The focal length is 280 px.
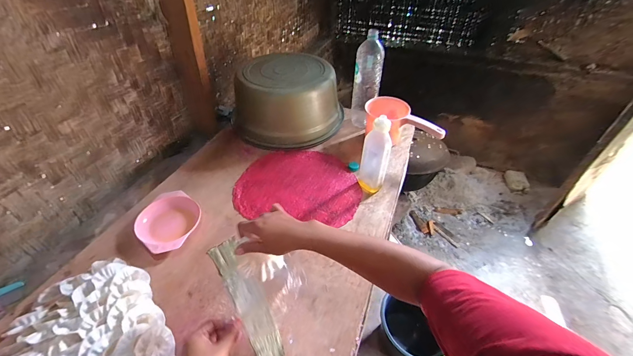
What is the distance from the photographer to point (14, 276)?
69.8cm

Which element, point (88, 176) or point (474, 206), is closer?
point (88, 176)

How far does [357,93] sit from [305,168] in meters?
0.334

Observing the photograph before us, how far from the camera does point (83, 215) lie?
0.825m

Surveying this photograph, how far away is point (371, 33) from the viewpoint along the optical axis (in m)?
0.856

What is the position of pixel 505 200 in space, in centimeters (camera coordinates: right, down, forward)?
(138.6, 16.2, 208.8)

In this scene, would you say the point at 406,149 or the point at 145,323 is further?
the point at 406,149

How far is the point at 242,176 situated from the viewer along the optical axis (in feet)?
2.829

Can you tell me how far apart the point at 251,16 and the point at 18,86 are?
2.893 ft

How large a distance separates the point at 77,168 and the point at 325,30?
1.771 m

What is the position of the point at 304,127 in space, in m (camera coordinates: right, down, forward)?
(-0.042, -0.171, 0.960)

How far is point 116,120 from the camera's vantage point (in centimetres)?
84.0

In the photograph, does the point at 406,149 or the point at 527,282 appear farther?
the point at 527,282

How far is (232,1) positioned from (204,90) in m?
0.398

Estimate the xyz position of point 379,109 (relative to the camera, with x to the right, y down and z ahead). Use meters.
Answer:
(0.219, -0.238, 0.995)

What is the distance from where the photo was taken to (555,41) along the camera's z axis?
152.6 cm

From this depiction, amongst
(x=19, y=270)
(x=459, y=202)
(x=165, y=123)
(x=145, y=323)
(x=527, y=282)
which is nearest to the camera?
(x=145, y=323)

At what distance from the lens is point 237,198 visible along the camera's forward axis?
2.612 ft

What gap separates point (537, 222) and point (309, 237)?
6.745 ft

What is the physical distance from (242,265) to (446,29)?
193.1cm

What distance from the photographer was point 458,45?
184.7 centimetres

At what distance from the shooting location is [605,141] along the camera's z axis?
1427mm

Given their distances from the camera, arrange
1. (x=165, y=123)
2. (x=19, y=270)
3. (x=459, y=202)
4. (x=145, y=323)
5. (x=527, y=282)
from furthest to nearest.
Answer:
(x=459, y=202), (x=527, y=282), (x=165, y=123), (x=19, y=270), (x=145, y=323)
